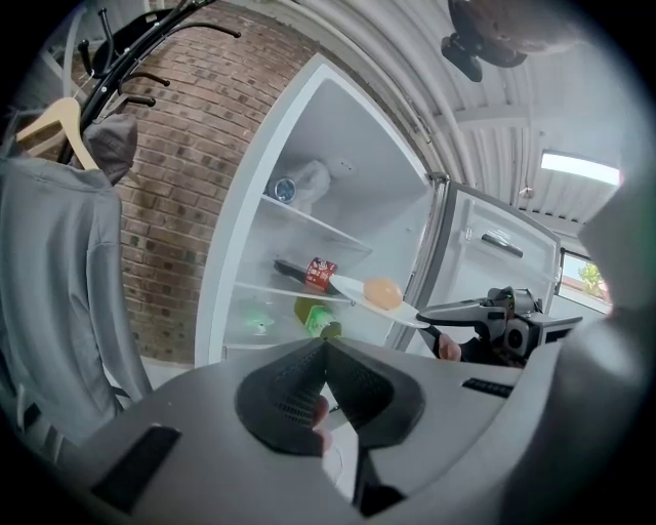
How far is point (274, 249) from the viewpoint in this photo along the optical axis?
62.5cm

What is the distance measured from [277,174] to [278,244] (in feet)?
0.901

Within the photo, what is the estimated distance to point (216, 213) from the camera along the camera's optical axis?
57.0 cm

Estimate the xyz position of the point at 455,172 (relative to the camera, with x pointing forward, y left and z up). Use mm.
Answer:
(1284, -1444, 1004)

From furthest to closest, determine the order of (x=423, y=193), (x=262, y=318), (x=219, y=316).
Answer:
1. (x=262, y=318)
2. (x=423, y=193)
3. (x=219, y=316)

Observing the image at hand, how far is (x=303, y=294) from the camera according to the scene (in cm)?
42.5

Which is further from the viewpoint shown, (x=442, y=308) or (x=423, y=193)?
(x=423, y=193)

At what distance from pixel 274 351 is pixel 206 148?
0.818 metres

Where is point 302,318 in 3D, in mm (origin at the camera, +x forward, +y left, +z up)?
(598, 94, -226)

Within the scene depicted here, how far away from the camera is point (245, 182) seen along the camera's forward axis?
0.160m

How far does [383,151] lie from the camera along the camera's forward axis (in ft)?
1.056

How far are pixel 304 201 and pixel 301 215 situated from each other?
134 millimetres

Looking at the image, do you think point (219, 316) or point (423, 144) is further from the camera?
point (423, 144)

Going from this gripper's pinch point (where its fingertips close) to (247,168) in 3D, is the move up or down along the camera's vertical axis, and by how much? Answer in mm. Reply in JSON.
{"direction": "up", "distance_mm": 166}

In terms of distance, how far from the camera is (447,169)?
4.311 feet

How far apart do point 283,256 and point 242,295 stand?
251 mm

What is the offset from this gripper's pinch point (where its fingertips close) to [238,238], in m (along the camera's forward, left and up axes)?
(0.064, 0.116, 0.083)

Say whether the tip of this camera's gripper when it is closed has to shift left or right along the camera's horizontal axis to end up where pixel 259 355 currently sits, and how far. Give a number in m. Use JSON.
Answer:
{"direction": "left", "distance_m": 0.046}

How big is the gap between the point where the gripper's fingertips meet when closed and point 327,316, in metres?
0.423

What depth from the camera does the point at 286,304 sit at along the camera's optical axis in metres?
0.687

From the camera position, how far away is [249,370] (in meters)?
0.060

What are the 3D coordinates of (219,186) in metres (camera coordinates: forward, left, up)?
(0.548, 0.457, 0.328)

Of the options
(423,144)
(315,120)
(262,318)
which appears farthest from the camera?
(423,144)

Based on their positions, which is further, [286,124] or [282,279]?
[282,279]

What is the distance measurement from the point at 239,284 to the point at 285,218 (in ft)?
1.238

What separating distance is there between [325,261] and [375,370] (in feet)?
1.480

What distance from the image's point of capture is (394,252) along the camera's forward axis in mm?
466
